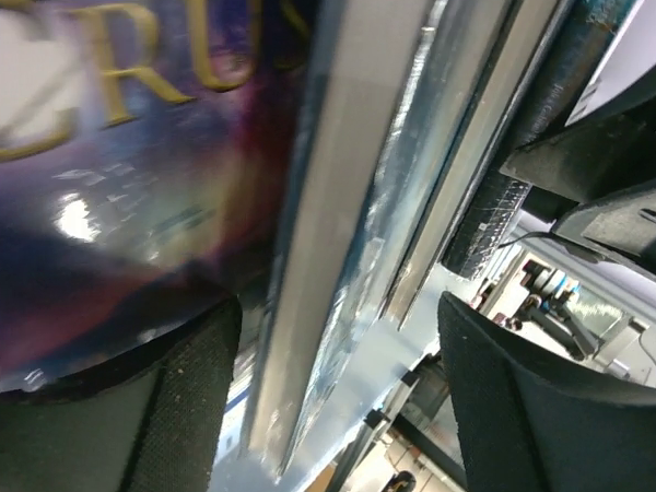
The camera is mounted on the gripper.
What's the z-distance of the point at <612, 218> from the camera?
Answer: About 180 mm
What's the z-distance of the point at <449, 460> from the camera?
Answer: About 4104 mm
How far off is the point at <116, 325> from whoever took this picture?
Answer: About 111 mm
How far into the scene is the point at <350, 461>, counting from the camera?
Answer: About 834 mm
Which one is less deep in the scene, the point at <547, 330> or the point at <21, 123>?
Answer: The point at <21, 123>
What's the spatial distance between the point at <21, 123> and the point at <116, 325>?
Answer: About 59 mm
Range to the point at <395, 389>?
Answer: About 811 mm
